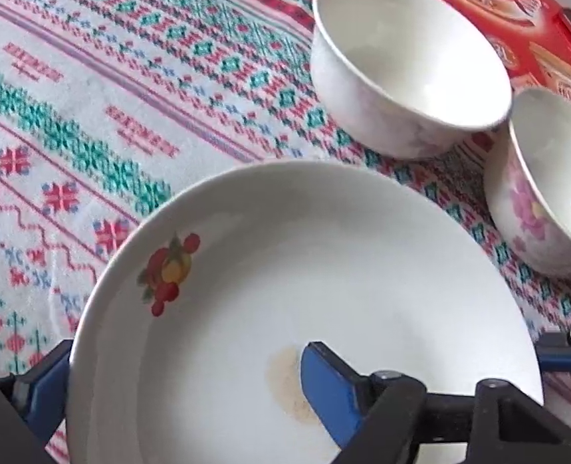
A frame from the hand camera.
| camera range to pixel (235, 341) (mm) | 167 |
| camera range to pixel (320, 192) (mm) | 183 |
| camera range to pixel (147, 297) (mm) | 150 |
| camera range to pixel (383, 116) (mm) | 211 |
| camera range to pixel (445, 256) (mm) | 192 |
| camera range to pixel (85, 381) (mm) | 122 |
